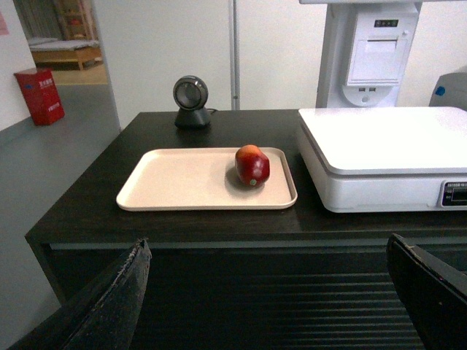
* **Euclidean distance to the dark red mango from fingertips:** 40.2 centimeters
